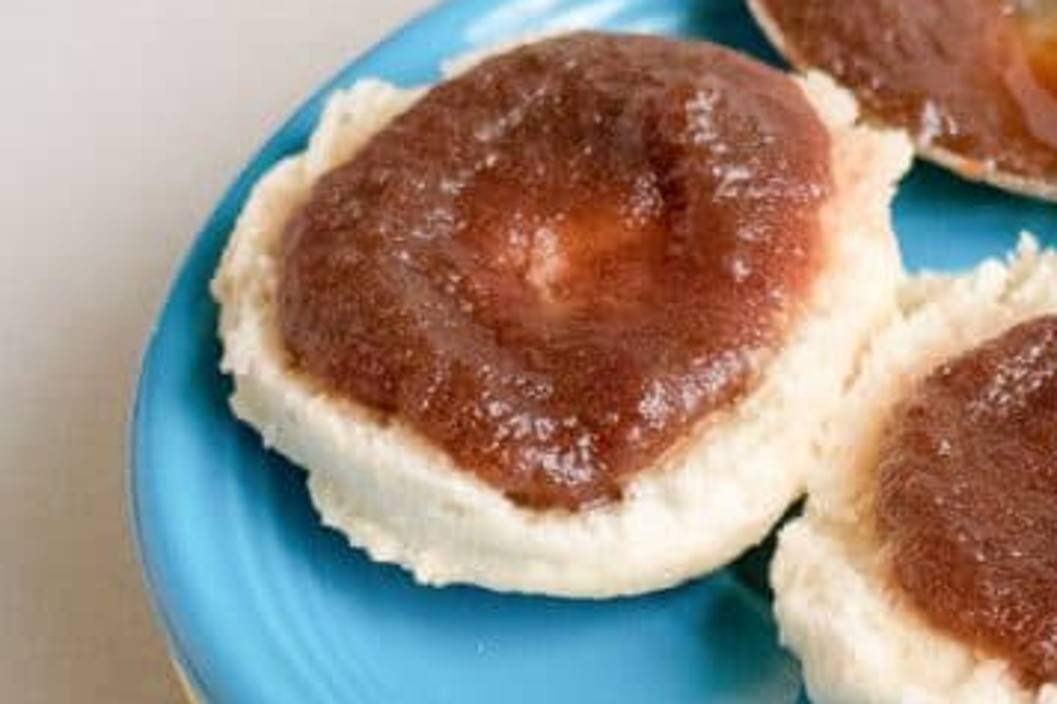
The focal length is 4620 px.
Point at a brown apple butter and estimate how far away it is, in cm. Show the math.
Pixel: (565, 253)
Edge pixels: (304, 366), (826, 141)
Span in the image = √((826 - 304)² + (366 - 141)²) = 568 px
Actual span ≈ 5.3 cm
Depth = focal length × actual span / span in the image = 4620 × 5.3 / 568 = 43.1 cm
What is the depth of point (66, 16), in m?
0.527
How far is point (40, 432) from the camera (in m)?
0.464
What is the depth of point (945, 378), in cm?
41.9
